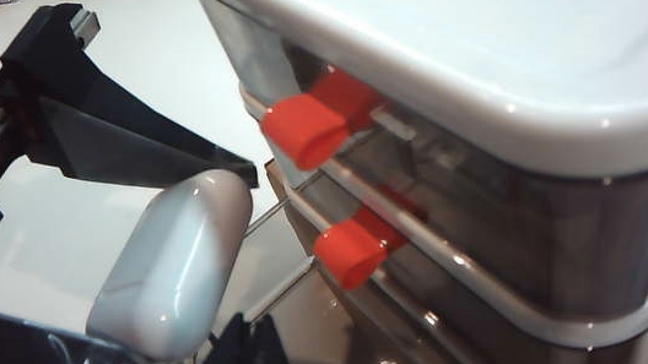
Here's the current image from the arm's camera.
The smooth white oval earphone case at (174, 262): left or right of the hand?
left

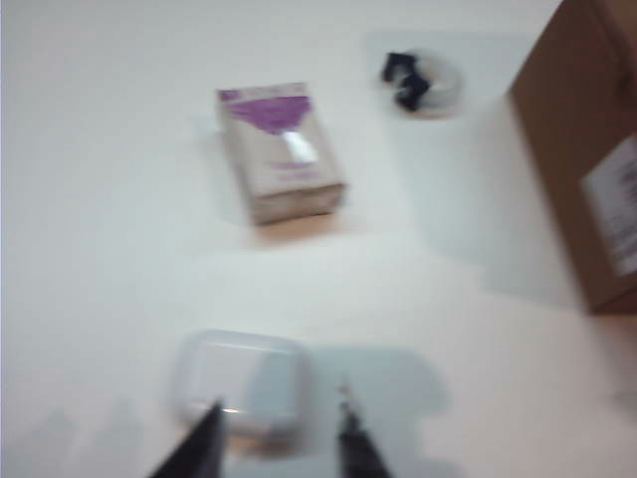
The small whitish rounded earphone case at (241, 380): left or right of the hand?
left

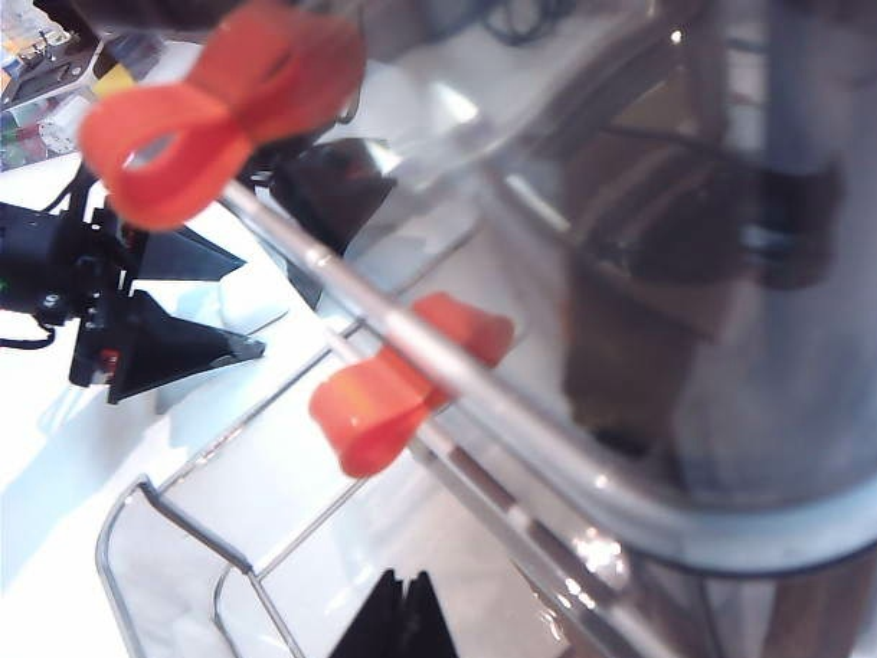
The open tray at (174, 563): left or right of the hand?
left

